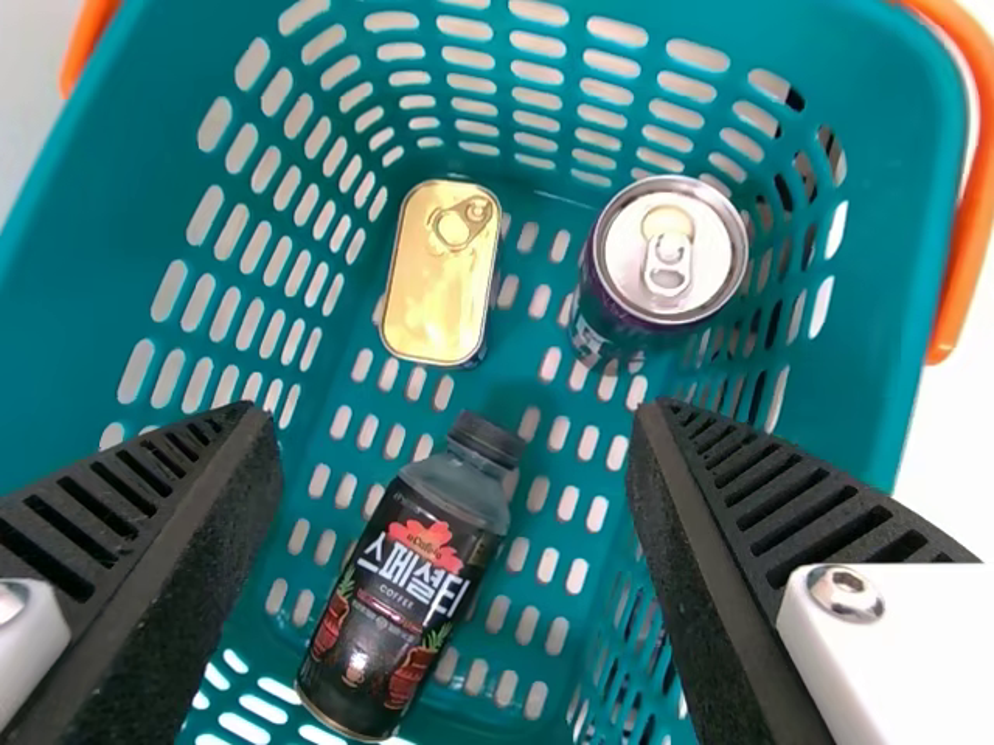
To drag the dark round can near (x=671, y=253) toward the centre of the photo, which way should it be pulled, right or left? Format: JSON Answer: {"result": "left"}
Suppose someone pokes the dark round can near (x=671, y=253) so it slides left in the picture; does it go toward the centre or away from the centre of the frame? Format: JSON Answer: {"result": "toward the centre"}
